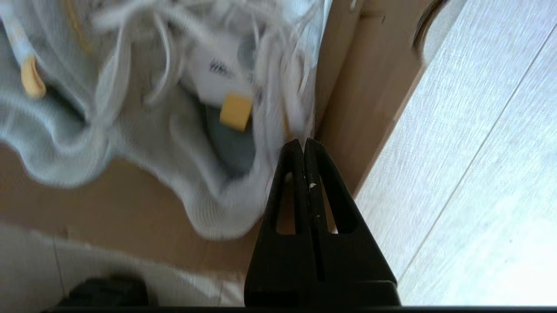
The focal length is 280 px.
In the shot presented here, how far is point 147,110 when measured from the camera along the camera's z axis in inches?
6.58

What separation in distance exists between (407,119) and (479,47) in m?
0.08

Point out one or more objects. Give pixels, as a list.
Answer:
- small tan tag (235,111)
- cardboard wall (348,109)

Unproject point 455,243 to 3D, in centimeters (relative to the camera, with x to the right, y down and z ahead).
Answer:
(20.4, 9.9, 32.2)

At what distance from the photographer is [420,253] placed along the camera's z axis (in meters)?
0.33

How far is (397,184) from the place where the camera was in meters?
0.28

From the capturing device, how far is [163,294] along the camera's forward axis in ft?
1.15

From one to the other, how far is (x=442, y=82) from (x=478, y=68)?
0.03 m

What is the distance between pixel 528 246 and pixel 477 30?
265 mm

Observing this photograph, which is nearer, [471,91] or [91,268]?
[471,91]

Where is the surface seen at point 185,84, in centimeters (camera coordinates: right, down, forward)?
(-5.8, -4.6, 17.4)

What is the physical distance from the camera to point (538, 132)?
9.98 inches

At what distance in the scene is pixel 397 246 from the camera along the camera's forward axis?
1.071 feet

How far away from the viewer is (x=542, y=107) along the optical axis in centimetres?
24.2

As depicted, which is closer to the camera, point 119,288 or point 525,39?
point 525,39

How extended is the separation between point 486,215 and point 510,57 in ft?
0.55

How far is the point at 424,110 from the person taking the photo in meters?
0.25
